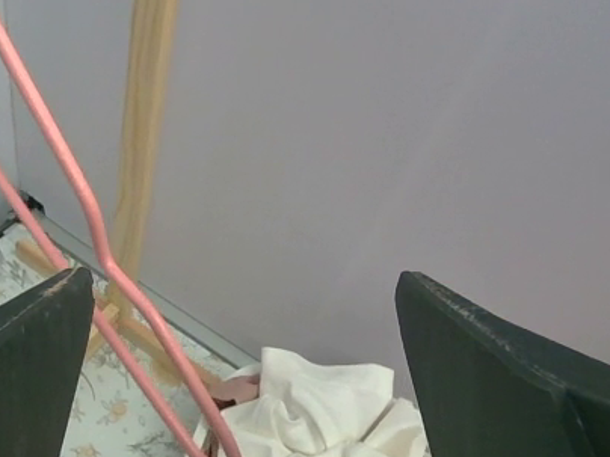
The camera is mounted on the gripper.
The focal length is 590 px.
In camera coordinates, pixel (461, 246) has a depth of 45 cm.
Comparing how far pixel (348, 196) and pixel (455, 58) are from the camera, the nearer is pixel (455, 58).
As for pixel (269, 404) and pixel (47, 383), the farther away is pixel (269, 404).
The camera sees pixel (126, 220) at a depth of 47 cm.
Between pixel (455, 58) and pixel (298, 208), the distance is 18 cm.
Straight-line distance, pixel (269, 404) to pixel (47, 383): 34 cm.
Pixel (298, 208) appears at a camera distance of 50 cm.
